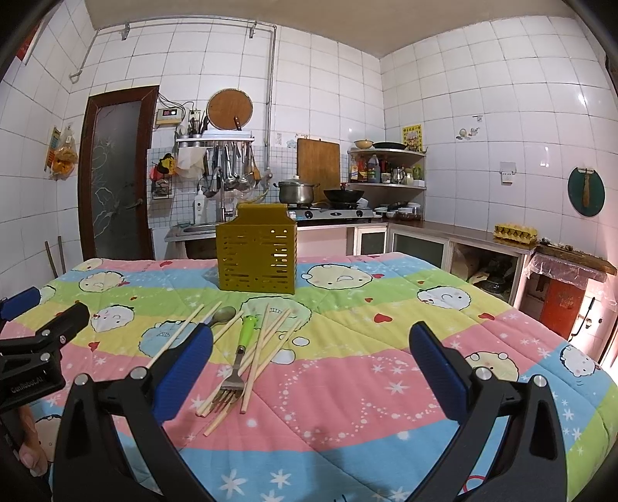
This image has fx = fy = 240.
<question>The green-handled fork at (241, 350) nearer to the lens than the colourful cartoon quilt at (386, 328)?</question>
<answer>Yep</answer>
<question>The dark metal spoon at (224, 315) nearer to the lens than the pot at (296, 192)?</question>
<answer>Yep</answer>
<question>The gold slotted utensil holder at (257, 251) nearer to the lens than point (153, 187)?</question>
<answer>Yep</answer>
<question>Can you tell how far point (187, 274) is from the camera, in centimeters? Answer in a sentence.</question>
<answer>The distance between the lens and point (187, 274) is 50.7 centimeters.</answer>
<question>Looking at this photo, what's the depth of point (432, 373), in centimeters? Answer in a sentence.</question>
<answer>The depth of point (432, 373) is 7.7 centimeters.</answer>
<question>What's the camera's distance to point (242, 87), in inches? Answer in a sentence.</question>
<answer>From the viewpoint of this photo, point (242, 87) is 60.3 inches away.</answer>
